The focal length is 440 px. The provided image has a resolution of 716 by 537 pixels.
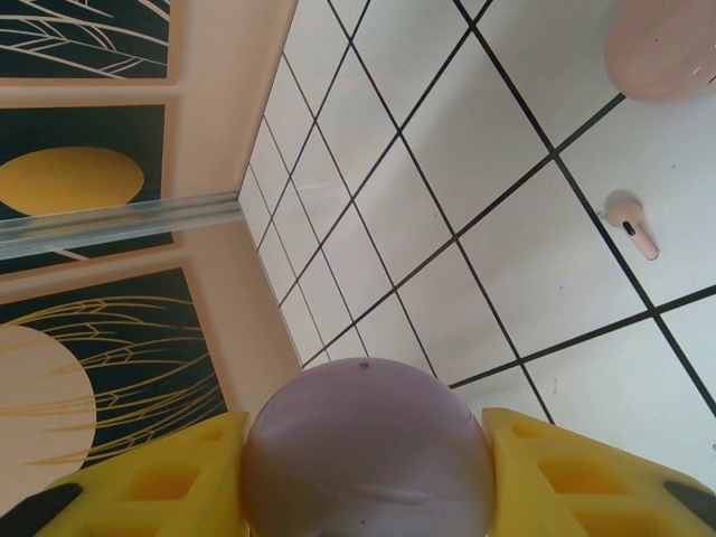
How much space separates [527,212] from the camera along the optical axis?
0.275 m

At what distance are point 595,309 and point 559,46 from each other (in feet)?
0.478

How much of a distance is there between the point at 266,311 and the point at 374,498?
67.9 cm

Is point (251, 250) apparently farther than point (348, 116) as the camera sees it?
Yes

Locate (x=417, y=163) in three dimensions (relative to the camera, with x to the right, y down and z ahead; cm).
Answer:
(4.8, -8.7, 35.2)

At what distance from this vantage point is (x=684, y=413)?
0.223 metres

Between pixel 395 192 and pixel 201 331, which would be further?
pixel 201 331

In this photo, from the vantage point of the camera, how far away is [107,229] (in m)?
0.689

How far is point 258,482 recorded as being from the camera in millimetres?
77

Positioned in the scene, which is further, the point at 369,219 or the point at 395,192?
the point at 369,219

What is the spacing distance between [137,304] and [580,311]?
63.1 cm

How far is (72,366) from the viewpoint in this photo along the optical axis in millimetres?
611

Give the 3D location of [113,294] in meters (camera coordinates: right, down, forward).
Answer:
(-0.372, 0.033, 0.670)

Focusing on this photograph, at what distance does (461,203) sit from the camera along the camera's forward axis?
1.049ft

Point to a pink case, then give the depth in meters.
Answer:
(660, 45), 0.182 meters

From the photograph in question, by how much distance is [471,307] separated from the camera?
13.19 inches

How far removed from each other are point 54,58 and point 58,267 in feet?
1.091

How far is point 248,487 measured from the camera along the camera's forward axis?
79mm
